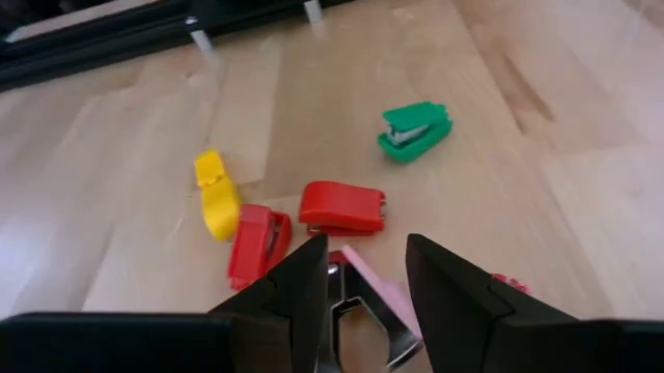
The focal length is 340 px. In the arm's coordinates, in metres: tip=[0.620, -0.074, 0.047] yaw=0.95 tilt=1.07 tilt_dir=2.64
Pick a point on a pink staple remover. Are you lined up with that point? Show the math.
Pink staple remover: pixel (369, 282)
Spot straight below the gripper: (377, 286)
Offset right in the picture: about -0.003 m
Offset up in the picture: about 0.003 m
Picture right, in the arm's axes = (cos(yaw), sin(yaw)) = (cos(0.95), sin(0.95)) = (0.582, 0.813)
Picture up, in the arm's axes = (-sin(yaw), cos(yaw)) = (-0.813, 0.582)
Move = offset right * picture right + offset up * picture up = -0.003 * (0.582, 0.813) + 0.003 * (-0.813, 0.582) = (-0.004, -0.001) m
Goal = tip + move = (0.620, -0.074) + (-0.004, -0.001) = (0.616, -0.075) m
Distance to move = sqrt((-0.004)^2 + (-0.001)^2) = 0.004 m
Lined up (within 0.02 m)? 0.004 < 0.02, so yes
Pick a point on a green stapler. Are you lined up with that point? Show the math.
Green stapler: pixel (416, 131)
Spot straight below the gripper: (377, 286)
Offset right in the picture: about 0.028 m
Offset up in the picture: about 0.076 m
Picture right, in the arm's axes = (cos(yaw), sin(yaw)) = (cos(0.95), sin(0.95)) = (0.582, 0.813)
Picture up, in the arm's axes = (-sin(yaw), cos(yaw)) = (-0.813, 0.582)
Move = offset right * picture right + offset up * picture up = 0.028 * (0.582, 0.813) + 0.076 * (-0.813, 0.582) = (-0.045, 0.067) m
Goal = tip + move = (0.620, -0.074) + (-0.045, 0.067) = (0.575, -0.007) m
Distance to move = sqrt((-0.045)^2 + 0.067^2) = 0.081 m
Lined up (within 0.02 m)? 0.081 >= 0.02, so no
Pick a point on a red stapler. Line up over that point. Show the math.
Red stapler: pixel (342, 207)
Spot straight below the gripper: (377, 286)
Offset right in the picture: about -0.011 m
Offset up in the picture: about 0.035 m
Picture right, in the arm's axes = (cos(yaw), sin(yaw)) = (cos(0.95), sin(0.95)) = (0.582, 0.813)
Picture up, in the arm's axes = (-sin(yaw), cos(yaw)) = (-0.813, 0.582)
Move = offset right * picture right + offset up * picture up = -0.011 * (0.582, 0.813) + 0.035 * (-0.813, 0.582) = (-0.035, 0.011) m
Goal = tip + move = (0.620, -0.074) + (-0.035, 0.011) = (0.585, -0.063) m
Distance to move = sqrt((-0.035)^2 + 0.011^2) = 0.037 m
Lined up to begin with (within 0.02 m)? 0.037 >= 0.02, so no
